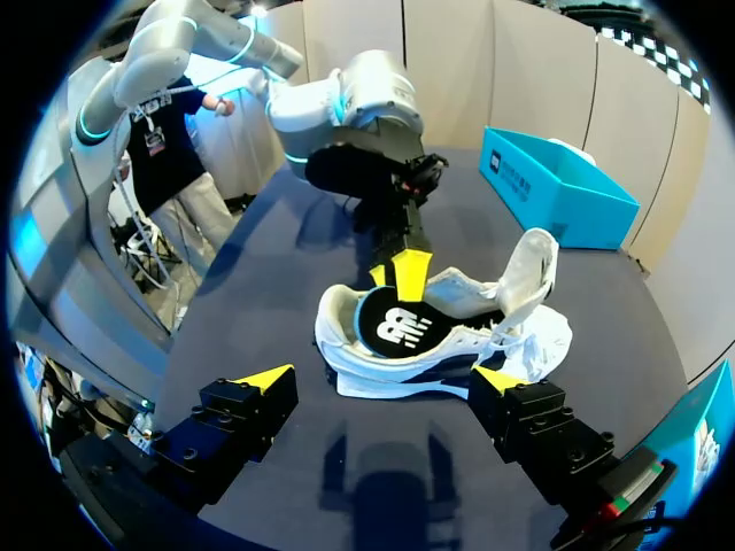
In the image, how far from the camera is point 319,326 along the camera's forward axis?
187 mm

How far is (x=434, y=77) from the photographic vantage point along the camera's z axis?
1.133m

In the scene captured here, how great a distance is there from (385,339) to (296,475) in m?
0.182

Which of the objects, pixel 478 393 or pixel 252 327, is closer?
pixel 478 393

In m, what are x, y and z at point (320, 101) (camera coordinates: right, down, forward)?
(-0.083, -0.240, 0.247)

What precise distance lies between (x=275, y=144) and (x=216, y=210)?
1.088 m

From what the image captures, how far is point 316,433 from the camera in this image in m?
0.215

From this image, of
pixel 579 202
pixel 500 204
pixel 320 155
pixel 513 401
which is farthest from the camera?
pixel 500 204

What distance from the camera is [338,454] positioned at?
7.86 inches

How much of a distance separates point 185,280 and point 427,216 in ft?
6.404

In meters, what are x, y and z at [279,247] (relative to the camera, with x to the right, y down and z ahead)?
(-0.194, -0.066, 0.419)

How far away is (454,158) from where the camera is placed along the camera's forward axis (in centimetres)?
69.5

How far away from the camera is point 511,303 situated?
0.613 ft

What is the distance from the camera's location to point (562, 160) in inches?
21.57

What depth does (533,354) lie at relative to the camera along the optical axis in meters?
0.196

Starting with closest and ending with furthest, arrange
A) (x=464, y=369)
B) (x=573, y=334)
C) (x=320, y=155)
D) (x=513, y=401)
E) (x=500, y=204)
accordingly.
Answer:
(x=513, y=401) < (x=320, y=155) < (x=464, y=369) < (x=573, y=334) < (x=500, y=204)

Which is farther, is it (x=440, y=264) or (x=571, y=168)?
(x=571, y=168)

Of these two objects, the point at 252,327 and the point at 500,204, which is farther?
the point at 500,204

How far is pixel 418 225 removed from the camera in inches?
7.75

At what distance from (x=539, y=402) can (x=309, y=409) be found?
24.0 cm

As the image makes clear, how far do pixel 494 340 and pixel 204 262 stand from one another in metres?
1.334

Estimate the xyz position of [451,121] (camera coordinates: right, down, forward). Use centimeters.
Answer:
(47.8, -113.7, 138.0)

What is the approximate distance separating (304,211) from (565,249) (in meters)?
0.564
